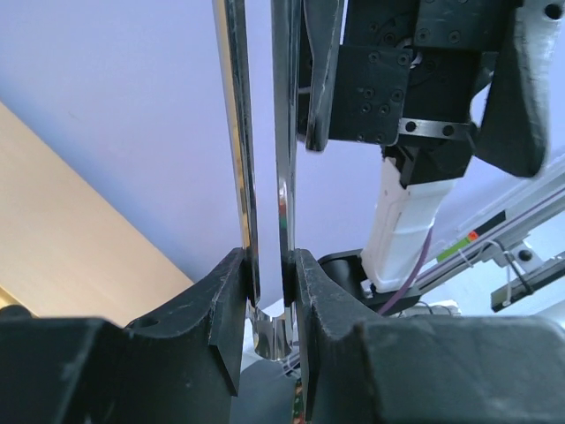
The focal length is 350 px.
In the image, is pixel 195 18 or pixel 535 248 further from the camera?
pixel 535 248

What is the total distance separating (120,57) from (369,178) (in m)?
0.566

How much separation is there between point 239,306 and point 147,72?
702mm

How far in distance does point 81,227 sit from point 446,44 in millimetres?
706

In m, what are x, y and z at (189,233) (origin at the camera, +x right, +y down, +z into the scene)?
(-0.226, 0.039, 0.815)

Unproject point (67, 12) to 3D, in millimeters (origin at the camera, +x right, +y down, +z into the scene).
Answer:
(-421, -395, 661)

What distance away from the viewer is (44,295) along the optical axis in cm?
54.4

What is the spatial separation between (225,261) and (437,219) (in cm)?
73.7

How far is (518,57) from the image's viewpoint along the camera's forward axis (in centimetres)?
13.7

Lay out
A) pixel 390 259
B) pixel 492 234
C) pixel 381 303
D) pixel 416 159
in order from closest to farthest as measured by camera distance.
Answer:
pixel 416 159, pixel 390 259, pixel 381 303, pixel 492 234

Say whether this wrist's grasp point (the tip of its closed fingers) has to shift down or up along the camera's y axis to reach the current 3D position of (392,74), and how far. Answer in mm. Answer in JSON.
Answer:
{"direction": "up", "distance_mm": 92}

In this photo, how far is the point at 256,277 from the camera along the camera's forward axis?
0.412ft

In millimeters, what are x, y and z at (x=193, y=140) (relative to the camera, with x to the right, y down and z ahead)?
(-193, -160, 727)

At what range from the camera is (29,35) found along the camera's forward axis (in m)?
0.686

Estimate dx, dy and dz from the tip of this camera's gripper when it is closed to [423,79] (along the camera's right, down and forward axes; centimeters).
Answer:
(8.3, -9.3, 4.3)

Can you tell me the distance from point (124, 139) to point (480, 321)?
2.687ft

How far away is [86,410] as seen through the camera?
0.115 feet

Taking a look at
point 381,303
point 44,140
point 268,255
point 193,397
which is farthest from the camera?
point 44,140

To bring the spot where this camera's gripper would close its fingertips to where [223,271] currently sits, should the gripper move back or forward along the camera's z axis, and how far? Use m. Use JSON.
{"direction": "back", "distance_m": 0.037}

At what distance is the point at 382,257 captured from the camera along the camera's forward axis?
0.401m

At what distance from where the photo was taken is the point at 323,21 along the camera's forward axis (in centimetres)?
15.3

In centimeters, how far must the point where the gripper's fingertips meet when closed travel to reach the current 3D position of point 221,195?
63.8

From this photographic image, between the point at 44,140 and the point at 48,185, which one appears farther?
the point at 44,140

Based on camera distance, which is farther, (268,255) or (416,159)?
(416,159)

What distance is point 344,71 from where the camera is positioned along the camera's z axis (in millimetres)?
189

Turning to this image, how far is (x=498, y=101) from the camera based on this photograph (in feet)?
0.485

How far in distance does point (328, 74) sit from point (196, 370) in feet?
0.383
